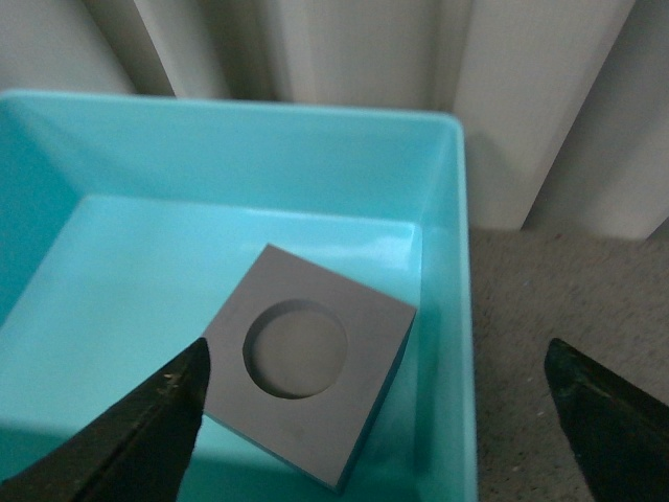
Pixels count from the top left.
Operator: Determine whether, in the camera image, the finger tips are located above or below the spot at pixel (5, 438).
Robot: above
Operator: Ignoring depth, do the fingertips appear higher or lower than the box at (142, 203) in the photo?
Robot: lower
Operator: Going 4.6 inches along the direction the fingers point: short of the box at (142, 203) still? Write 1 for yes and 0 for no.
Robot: 1
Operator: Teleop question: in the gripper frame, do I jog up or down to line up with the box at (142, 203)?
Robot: down
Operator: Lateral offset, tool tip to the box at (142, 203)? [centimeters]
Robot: left 17.7 centimeters
